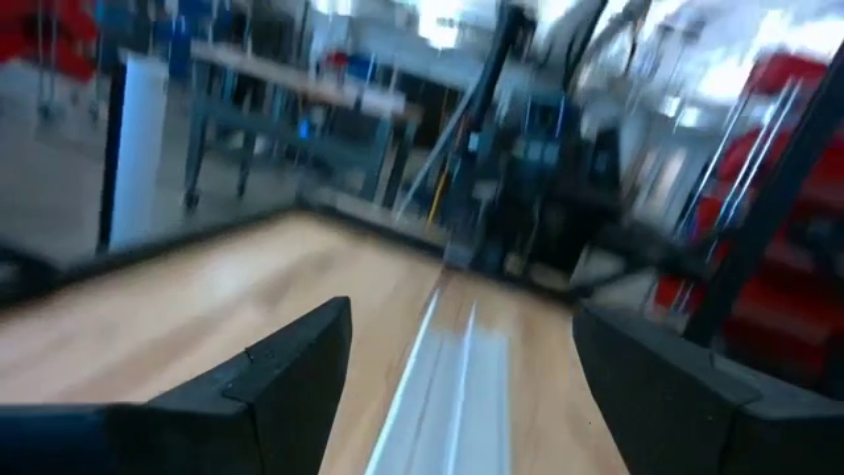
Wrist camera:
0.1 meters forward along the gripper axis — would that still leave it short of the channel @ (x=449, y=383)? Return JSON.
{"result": true}
